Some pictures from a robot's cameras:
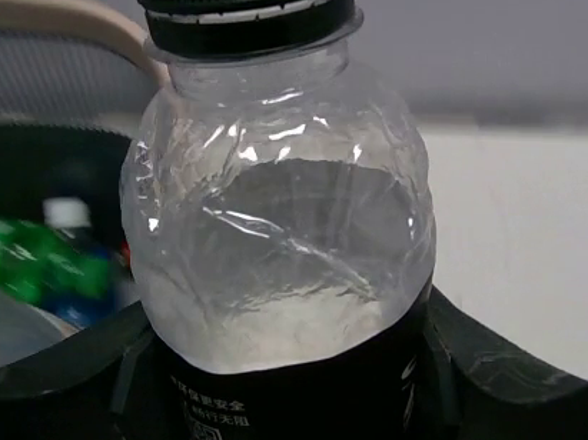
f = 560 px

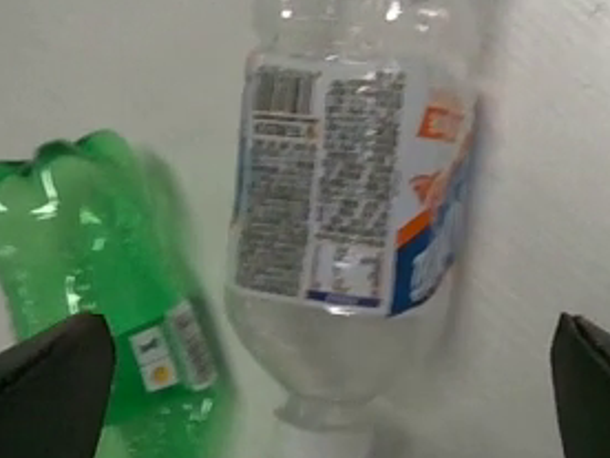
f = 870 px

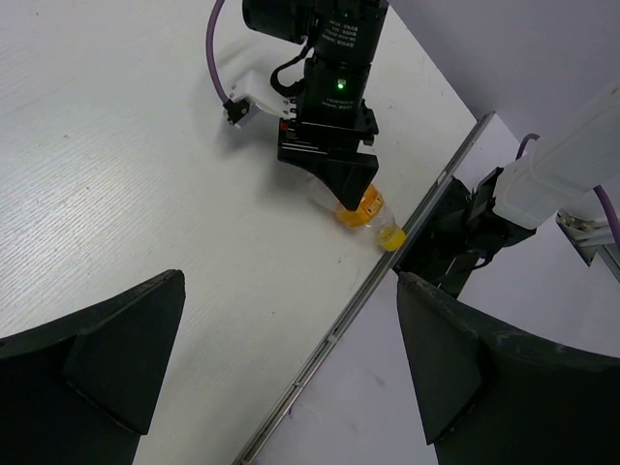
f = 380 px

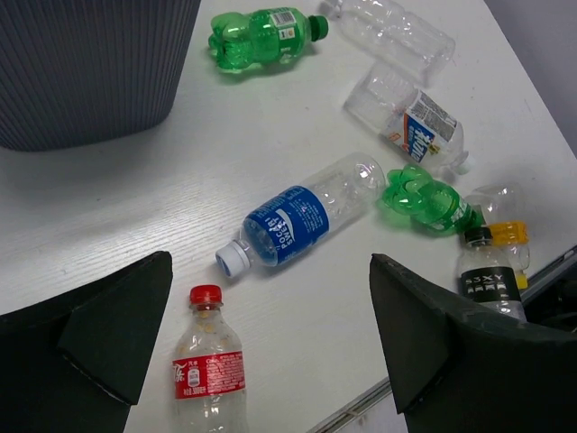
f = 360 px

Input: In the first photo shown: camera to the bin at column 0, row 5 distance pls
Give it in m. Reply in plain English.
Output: About 0.311 m from the camera.
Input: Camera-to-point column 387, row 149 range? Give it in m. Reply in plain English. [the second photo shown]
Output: Its depth is about 0.240 m.
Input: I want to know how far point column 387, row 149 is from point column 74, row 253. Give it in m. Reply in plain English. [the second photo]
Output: Looks like 0.118 m.
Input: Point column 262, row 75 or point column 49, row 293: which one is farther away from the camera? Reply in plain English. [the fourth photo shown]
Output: Point column 262, row 75 is deeper.
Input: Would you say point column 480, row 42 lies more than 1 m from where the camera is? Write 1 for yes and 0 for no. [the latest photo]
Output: 0
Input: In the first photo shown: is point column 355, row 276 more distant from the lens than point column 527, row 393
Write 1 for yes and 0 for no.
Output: 1
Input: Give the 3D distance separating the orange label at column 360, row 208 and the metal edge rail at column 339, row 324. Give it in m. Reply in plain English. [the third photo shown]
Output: Just about 0.144 m.
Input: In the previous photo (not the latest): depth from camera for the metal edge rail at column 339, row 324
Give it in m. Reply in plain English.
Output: The metal edge rail at column 339, row 324 sits about 0.462 m away.
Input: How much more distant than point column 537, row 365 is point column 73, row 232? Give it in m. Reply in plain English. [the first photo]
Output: My estimate is 0.386 m.
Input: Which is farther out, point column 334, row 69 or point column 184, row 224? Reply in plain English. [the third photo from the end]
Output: Point column 184, row 224, it's more distant.
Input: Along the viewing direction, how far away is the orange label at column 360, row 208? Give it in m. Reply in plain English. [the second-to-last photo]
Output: 0.450 m from the camera.
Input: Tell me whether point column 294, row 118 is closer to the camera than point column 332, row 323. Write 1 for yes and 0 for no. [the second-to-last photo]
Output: 1
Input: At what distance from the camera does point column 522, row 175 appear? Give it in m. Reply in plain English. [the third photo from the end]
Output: Close to 0.284 m.
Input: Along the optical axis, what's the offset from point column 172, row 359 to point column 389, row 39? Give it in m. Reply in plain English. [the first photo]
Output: 0.475 m farther.
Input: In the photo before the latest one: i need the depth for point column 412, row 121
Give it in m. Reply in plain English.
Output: Approximately 0.587 m.
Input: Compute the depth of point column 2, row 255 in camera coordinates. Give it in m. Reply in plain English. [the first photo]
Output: 0.436 m, roughly.
